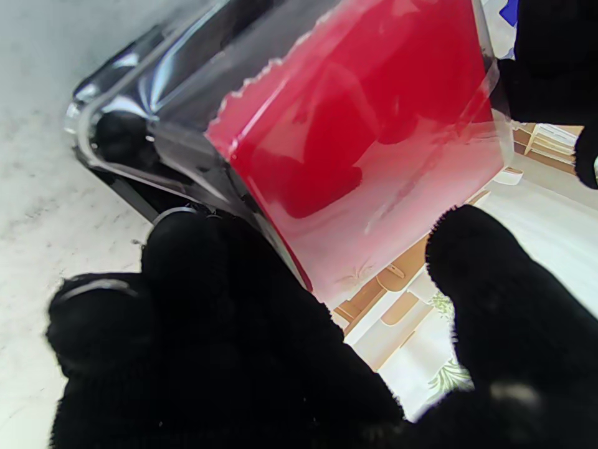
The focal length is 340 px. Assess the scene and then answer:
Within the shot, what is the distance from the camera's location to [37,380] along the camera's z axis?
0.20 metres

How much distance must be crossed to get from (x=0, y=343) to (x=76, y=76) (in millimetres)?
137

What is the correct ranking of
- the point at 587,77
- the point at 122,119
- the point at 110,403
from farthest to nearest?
the point at 587,77, the point at 122,119, the point at 110,403

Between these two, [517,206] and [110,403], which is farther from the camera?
[517,206]

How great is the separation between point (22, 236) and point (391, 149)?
0.15 meters

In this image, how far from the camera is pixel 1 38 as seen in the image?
97 millimetres

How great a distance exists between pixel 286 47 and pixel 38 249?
0.446ft

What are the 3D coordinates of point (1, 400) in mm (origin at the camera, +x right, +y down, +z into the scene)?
(-169, 100, 188)

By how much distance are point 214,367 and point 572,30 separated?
0.574 feet

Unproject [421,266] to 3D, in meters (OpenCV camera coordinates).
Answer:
(0.189, 0.065, 0.527)

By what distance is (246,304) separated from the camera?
0.10 meters

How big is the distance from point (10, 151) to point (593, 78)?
0.22 m

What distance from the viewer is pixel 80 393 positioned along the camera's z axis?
6.5cm

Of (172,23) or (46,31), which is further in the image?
(172,23)

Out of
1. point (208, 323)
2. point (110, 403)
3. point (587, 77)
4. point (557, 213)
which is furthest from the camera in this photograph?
point (557, 213)

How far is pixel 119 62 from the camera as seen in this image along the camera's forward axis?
12.1 centimetres

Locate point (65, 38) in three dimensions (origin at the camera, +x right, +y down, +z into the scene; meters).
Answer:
(-0.075, -0.060, 0.108)

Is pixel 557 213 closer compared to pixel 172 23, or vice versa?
pixel 172 23

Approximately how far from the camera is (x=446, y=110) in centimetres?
12.4

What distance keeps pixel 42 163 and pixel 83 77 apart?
3.6 cm

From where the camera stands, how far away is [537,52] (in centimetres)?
14.0

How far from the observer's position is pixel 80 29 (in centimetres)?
11.0

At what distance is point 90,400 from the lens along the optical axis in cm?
6.4
